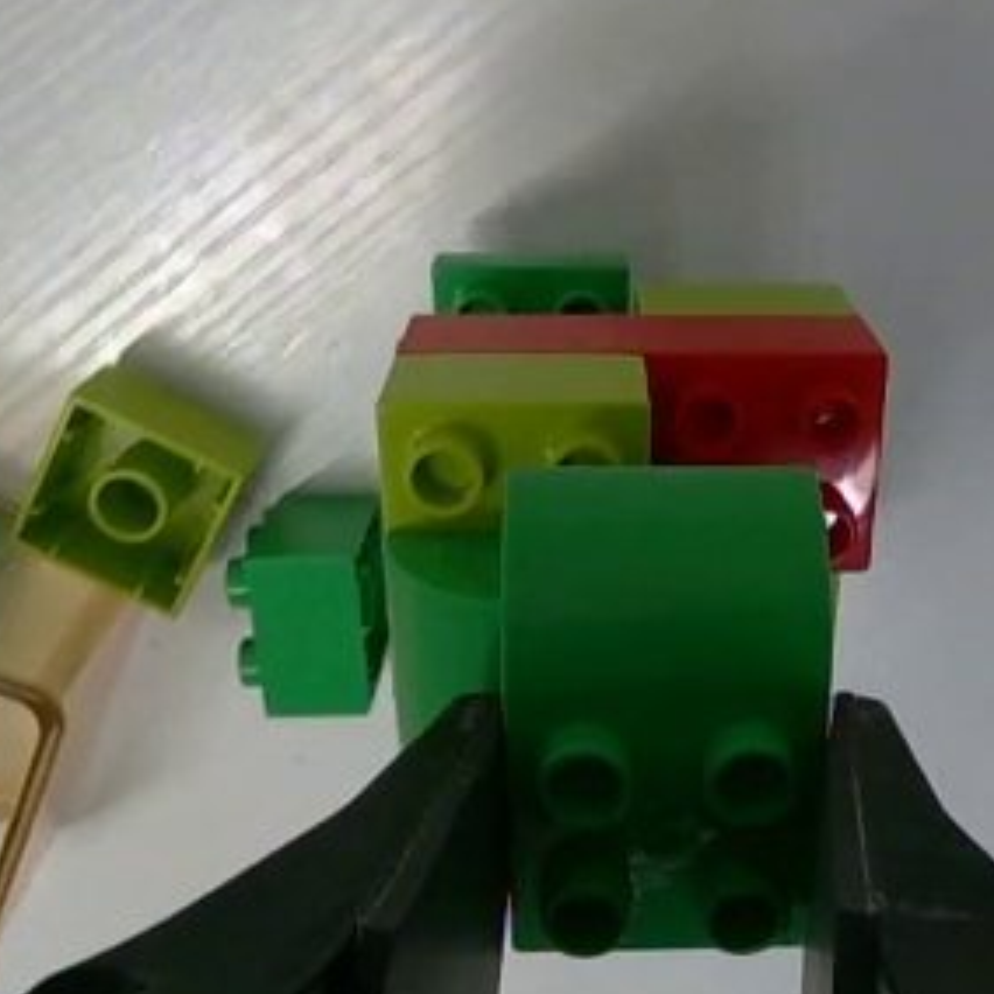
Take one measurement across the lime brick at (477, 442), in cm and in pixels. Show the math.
Actual span ≈ 3.1 cm
Edge pixels: (379, 442), (649, 442)
Span in pixels = 649 - 379 = 270 px
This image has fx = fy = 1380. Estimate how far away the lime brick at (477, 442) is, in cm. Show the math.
Distance from the camera = focal length × actual span / span in pixels = 1380 × 3.1 / 270 = 15.8 cm
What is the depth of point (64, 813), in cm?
28.8
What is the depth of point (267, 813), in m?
0.291
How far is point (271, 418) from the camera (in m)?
0.257
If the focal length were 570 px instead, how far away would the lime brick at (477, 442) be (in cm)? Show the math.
Distance from the camera = focal length × actual span / span in pixels = 570 × 3.1 / 270 = 6.5 cm
